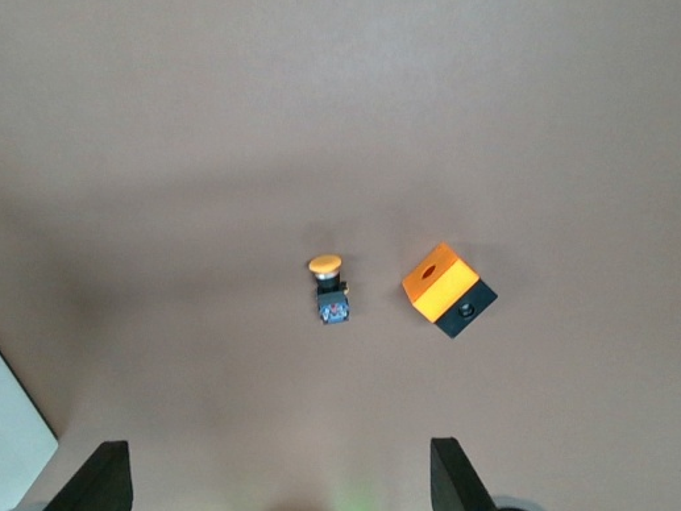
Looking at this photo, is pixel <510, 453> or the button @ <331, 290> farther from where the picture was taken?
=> pixel <510, 453>
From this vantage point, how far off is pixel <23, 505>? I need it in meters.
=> 0.685 meters
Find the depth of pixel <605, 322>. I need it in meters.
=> 0.658 meters
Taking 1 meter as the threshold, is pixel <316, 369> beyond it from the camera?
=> no
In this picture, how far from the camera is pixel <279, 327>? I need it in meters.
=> 0.641 meters
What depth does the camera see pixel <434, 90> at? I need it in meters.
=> 0.563 meters
